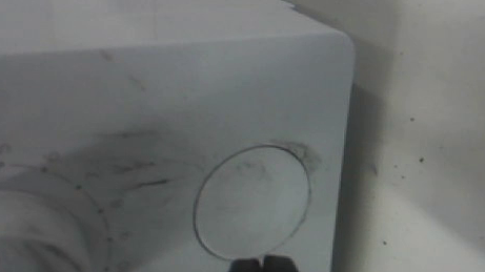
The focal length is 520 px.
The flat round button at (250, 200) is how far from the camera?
14.1 centimeters

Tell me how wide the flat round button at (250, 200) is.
3.5 centimeters

